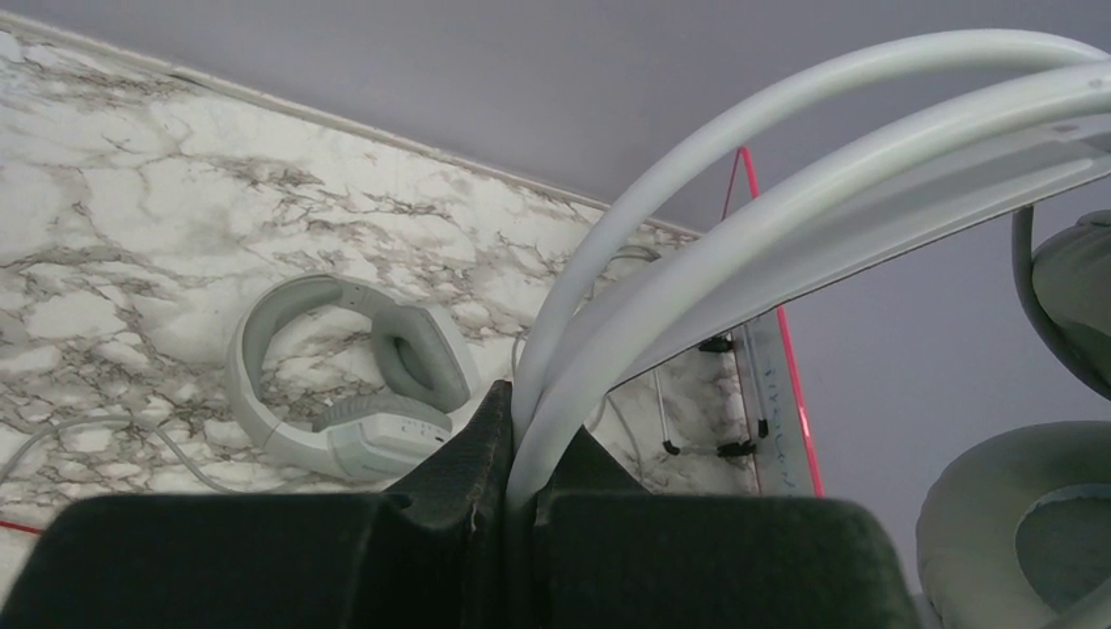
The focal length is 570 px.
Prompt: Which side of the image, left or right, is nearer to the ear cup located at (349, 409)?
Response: left

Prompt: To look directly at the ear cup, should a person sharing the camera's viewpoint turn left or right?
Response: left

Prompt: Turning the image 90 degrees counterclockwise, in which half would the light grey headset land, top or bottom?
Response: bottom

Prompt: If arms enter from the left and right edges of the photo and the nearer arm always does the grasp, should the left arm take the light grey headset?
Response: yes

